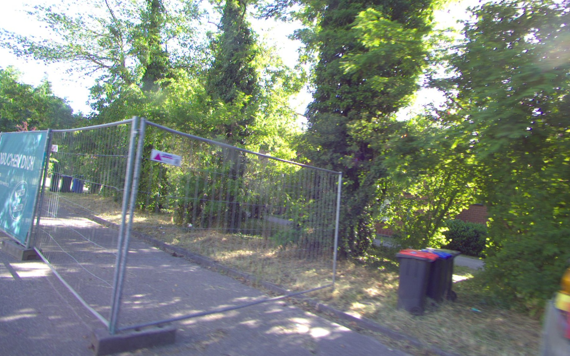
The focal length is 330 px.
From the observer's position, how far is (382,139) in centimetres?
716

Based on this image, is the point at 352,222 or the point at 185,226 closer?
the point at 352,222

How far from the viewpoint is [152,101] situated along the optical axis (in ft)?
37.6

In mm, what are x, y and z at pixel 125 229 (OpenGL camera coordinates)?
(-4490, -1416, -9327)

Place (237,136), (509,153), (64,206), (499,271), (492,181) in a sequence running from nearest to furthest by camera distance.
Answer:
(509,153) → (499,271) → (492,181) → (237,136) → (64,206)

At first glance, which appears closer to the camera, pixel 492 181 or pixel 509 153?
pixel 509 153

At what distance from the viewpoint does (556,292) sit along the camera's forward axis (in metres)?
4.30

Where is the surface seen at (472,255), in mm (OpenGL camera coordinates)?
(10025, -4002, -16820)

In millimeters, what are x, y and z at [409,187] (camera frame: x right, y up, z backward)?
(2226, -164, -5700)

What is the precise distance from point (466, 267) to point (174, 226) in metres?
10.2

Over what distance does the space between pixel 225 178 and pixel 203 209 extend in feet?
5.42

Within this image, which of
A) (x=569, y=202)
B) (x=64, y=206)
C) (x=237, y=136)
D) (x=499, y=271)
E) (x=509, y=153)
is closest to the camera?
(x=509, y=153)

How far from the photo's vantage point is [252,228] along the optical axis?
1280cm

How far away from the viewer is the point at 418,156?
560cm

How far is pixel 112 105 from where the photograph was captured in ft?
35.7

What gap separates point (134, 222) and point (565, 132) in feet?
35.1

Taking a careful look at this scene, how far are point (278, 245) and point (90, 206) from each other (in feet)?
27.5

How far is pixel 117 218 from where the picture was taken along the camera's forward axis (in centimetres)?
1083

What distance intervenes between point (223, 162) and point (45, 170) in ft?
16.7

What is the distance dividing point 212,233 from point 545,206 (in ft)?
24.8

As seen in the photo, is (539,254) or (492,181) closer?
(539,254)

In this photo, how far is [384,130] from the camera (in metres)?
7.60

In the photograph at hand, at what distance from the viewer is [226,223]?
993 centimetres
